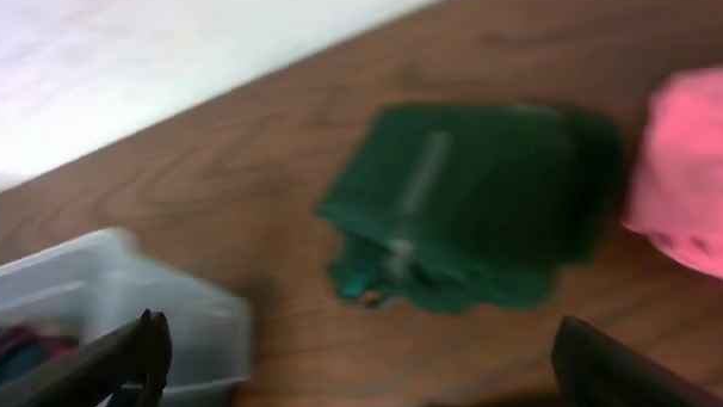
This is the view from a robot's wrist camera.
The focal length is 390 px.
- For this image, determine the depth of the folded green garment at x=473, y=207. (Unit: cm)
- Approx. 22.3cm
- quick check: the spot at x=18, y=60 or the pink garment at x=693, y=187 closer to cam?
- The pink garment at x=693, y=187
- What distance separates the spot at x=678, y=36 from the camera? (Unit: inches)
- Approx. 10.1in
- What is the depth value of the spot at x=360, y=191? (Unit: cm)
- Approx. 26.4cm
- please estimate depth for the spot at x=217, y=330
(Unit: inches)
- Approx. 11.3in
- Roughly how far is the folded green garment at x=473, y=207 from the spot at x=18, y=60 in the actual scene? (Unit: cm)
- Approx. 48.4cm
